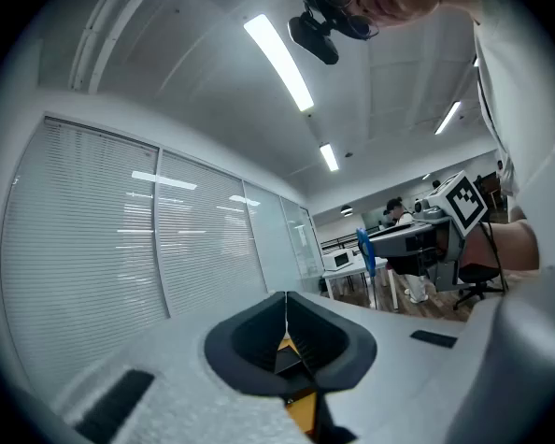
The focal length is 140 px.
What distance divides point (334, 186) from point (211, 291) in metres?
3.98

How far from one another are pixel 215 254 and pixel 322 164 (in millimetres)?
3387

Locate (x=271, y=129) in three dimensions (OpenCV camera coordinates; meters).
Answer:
(-0.120, -1.637, 2.243)

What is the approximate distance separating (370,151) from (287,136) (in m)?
2.61

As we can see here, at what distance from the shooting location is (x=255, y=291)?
1.41 metres

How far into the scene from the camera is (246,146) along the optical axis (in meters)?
2.11

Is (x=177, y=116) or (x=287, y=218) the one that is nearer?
(x=177, y=116)

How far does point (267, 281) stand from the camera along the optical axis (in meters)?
1.62

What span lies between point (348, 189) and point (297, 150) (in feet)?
6.42

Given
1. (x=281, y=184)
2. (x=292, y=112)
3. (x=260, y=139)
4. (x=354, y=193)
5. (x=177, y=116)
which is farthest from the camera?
(x=354, y=193)

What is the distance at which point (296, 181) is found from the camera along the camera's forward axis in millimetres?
3809

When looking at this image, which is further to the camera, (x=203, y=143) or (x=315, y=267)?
(x=315, y=267)

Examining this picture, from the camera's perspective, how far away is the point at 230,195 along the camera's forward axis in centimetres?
154.1

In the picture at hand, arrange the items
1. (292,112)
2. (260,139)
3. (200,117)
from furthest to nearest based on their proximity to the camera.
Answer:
(260,139) > (292,112) > (200,117)

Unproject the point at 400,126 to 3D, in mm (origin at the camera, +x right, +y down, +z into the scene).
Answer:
(2968, -2369, 2362)

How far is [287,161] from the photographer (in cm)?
315.3

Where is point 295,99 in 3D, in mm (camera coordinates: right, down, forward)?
(187, -1361, 1272)

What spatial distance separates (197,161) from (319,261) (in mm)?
3361

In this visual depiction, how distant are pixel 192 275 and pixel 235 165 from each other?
55.38 inches

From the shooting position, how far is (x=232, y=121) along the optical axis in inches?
72.88

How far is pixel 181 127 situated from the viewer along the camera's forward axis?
113.5cm

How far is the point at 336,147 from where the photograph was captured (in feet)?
9.79

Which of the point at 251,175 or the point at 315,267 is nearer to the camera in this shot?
the point at 251,175
